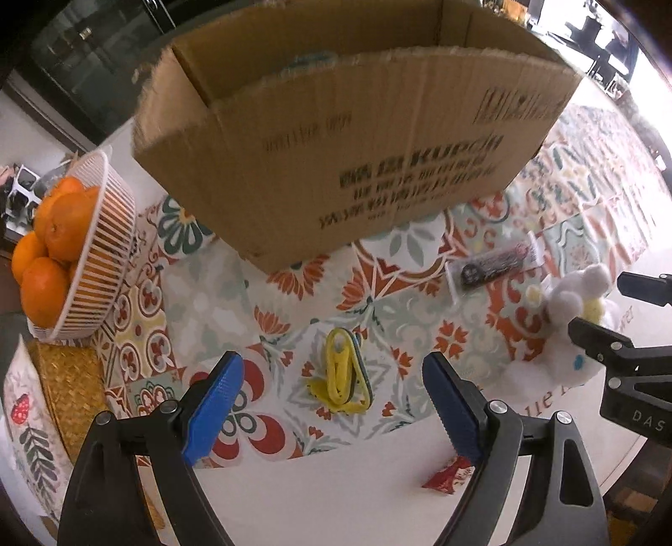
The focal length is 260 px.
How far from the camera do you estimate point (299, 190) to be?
112 millimetres

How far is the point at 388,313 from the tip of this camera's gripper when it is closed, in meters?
0.07

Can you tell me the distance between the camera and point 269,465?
0.572 feet

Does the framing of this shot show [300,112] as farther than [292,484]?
No

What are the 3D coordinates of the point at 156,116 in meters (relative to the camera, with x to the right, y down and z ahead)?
(-0.075, -0.072, 0.073)

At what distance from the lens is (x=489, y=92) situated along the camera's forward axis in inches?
2.86

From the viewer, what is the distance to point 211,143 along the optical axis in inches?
2.65

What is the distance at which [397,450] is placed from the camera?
0.550 feet

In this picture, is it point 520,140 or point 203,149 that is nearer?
point 203,149

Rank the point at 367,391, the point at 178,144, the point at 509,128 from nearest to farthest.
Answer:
1. the point at 178,144
2. the point at 509,128
3. the point at 367,391

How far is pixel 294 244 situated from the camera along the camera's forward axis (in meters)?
0.17

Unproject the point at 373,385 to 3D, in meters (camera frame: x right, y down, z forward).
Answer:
(0.030, 0.074, 0.181)

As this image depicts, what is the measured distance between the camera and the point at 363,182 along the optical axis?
121mm

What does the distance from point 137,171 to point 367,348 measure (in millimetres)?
379

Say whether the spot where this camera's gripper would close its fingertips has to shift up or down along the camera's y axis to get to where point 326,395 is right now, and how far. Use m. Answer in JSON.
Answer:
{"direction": "down", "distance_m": 0.042}

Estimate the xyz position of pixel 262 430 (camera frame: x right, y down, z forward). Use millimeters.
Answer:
(-58, 118, 182)

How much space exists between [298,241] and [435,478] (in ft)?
0.68

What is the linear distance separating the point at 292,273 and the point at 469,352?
155mm

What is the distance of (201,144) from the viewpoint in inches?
2.58

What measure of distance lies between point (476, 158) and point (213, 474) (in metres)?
0.33

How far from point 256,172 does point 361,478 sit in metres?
0.22

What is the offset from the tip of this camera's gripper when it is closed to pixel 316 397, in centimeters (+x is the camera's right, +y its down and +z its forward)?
(-1.1, 4.5, 4.1)

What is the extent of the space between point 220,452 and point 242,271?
167 mm

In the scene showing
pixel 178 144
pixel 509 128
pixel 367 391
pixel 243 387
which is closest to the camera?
pixel 178 144

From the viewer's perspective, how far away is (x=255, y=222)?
122 millimetres

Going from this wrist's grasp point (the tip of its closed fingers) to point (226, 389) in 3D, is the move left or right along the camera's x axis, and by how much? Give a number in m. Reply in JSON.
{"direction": "left", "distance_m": 0.043}

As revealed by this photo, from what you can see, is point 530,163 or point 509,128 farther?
point 530,163
